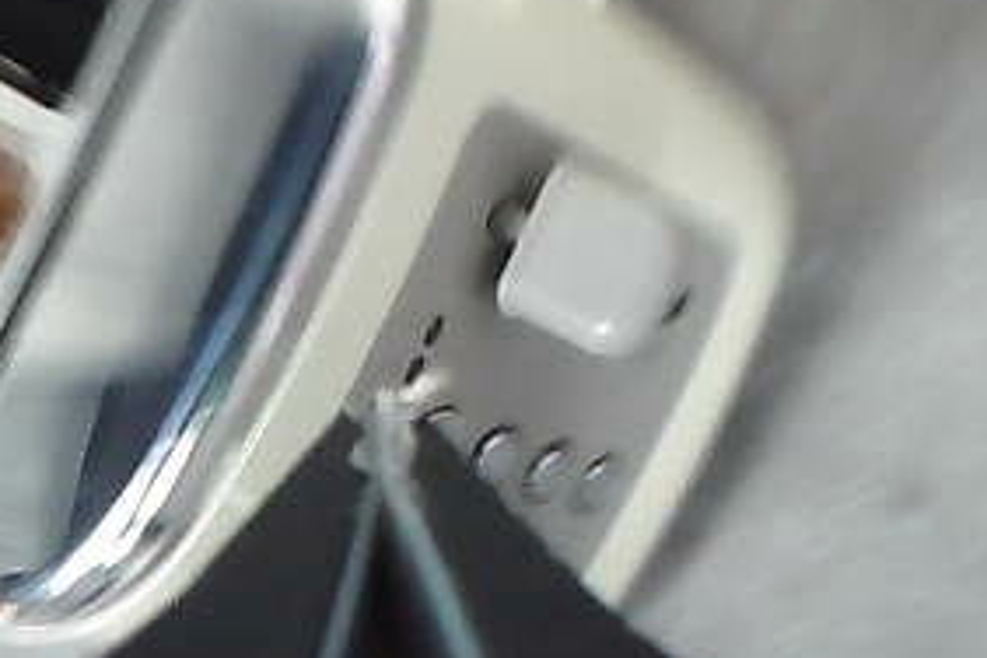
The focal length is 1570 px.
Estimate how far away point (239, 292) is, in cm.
23.9
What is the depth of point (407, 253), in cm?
24.7
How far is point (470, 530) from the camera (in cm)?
10.6
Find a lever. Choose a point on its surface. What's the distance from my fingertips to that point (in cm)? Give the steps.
Where the fingertips would meet: at (408, 442), depth ≈ 13.4 cm
Lever: at (596, 260), depth ≈ 25.0 cm
Ahead = object depth − fingertip depth = 25.0 − 13.4 = 11.6 cm
Right of the fingertips ≈ 3.0 cm
Down from the fingertips ≈ -0.6 cm
Distance = √(ahead² + right² + down²) = √(11.6² + 3.0² + (-0.6)²) = 12.0 cm
